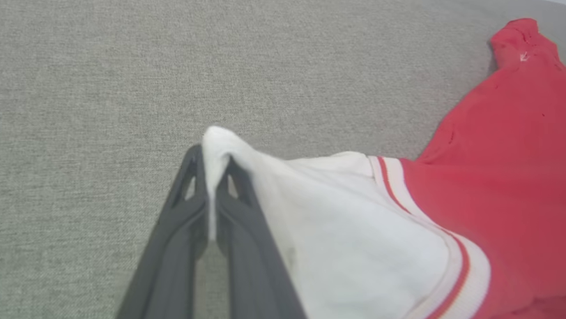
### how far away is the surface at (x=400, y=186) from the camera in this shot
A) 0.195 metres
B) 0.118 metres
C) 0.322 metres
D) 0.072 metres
A)

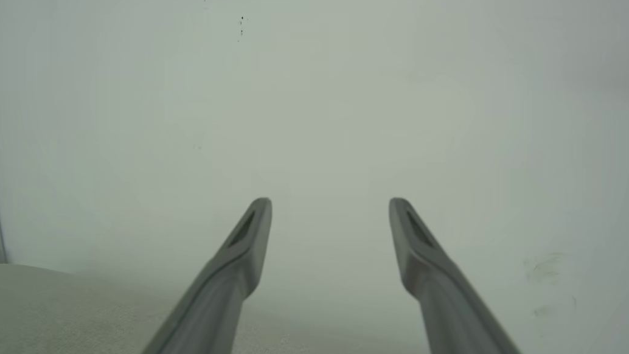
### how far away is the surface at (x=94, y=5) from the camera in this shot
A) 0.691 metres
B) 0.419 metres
A)

